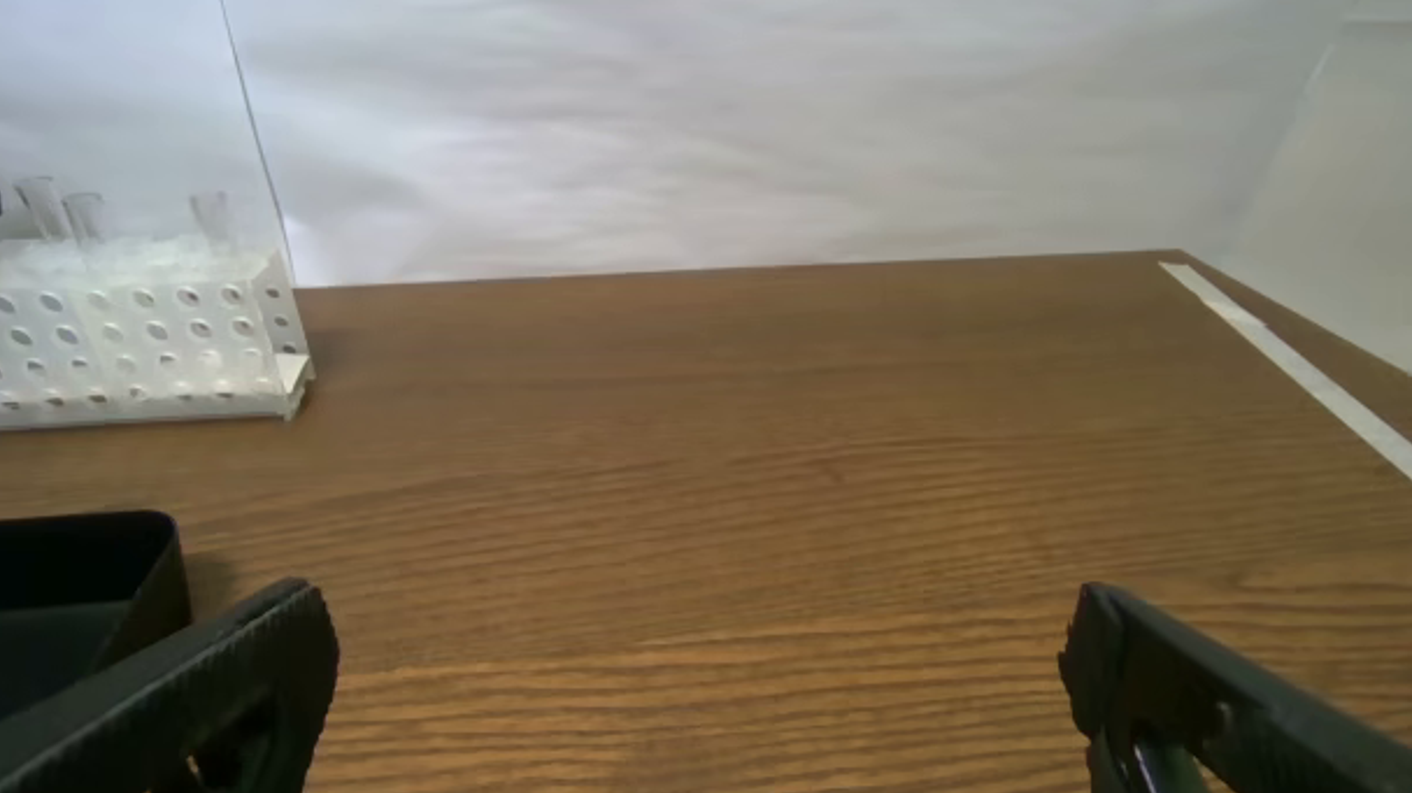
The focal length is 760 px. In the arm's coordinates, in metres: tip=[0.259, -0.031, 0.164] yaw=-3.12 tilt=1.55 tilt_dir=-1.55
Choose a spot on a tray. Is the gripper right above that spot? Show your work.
Tray: pixel (50, 582)
Spot straight below the gripper: below the picture
Offset right in the picture ≈ -0.273 m
Offset up in the picture ≈ 0.161 m
Picture right, in the arm's axes = (cos(yaw), sin(yaw)) = (cos(-3.12), sin(-3.12)) = (-1.000, -0.022)
Picture up, in the arm's axes = (-sin(yaw), cos(yaw)) = (0.022, -1.000)
Move = offset right × picture right + offset up × picture up = -0.273 × (-1.000, -0.022) + 0.161 × (0.022, -1.000) = (0.277, -0.155) m
Goal = tip + move = (0.259, -0.031) + (0.277, -0.155) = (0.536, -0.186) m
Length of the move = √(0.277² + (-0.155)²) = 0.317 m
Lined up (within 0.02 m)? 0.317 ≥ 0.02, so no
